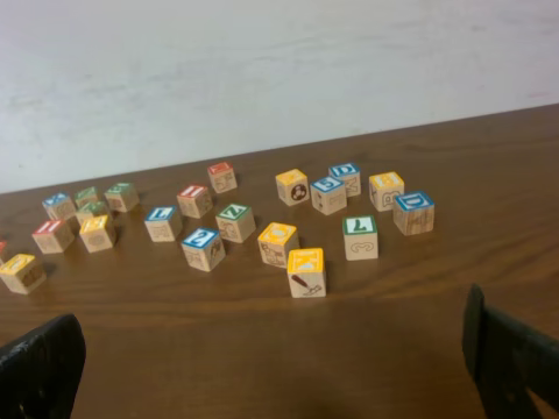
Question: What's the distance from my viewpoint to the surface at (71, 78), in centimetres?
Answer: About 55.5 cm.

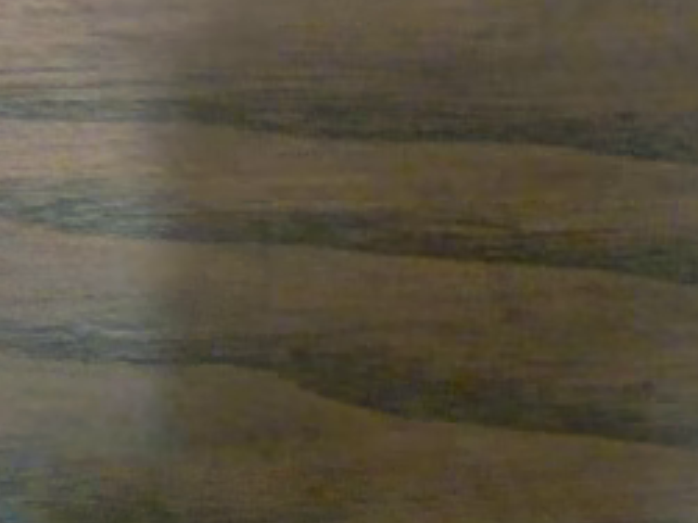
Question: What's the distance from my viewpoint to the surface at (471, 154), in centimetres?
Answer: About 9.2 cm.

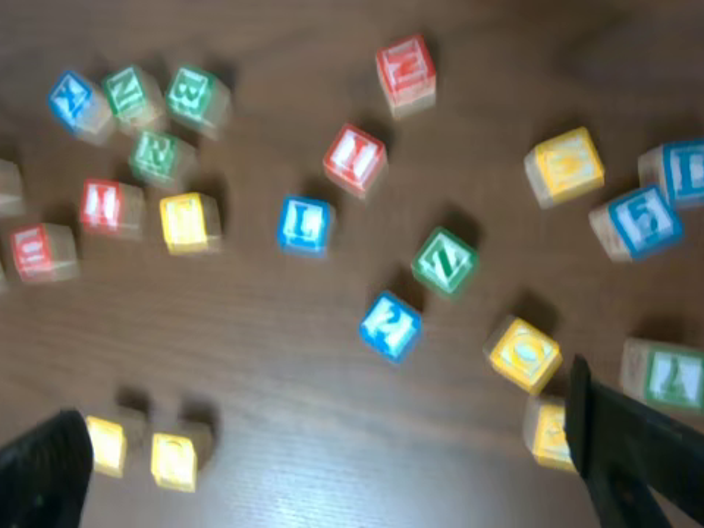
Question: What's the distance from my viewpoint to the surface at (668, 478), in centimetres?
Answer: About 7.3 cm.

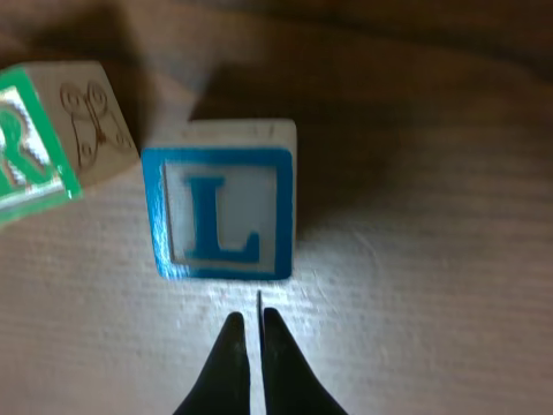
Question: What's the distance from my viewpoint to the surface at (198, 324), in centimetres?
Answer: About 12.2 cm.

